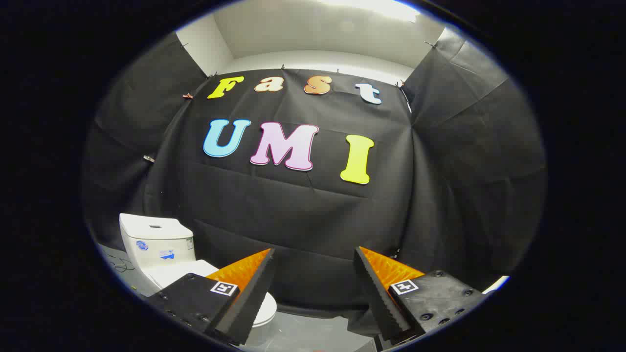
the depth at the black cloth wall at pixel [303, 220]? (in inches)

31 inches

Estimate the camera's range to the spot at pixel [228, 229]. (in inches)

30 inches

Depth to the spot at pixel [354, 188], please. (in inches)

32 inches

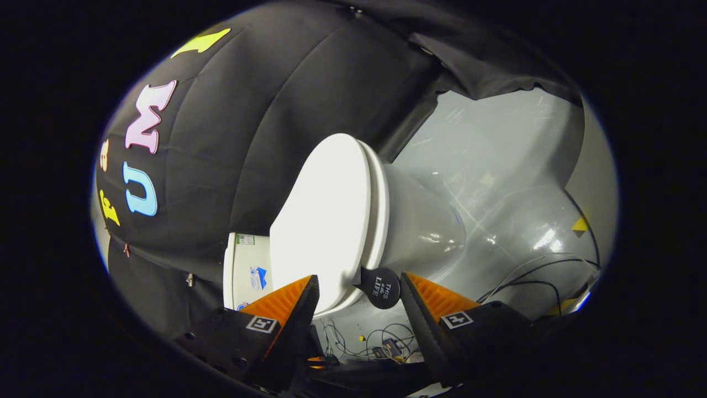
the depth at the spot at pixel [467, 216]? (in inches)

17 inches

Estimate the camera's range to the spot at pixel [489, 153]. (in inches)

15 inches

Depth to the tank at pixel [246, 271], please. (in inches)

18 inches

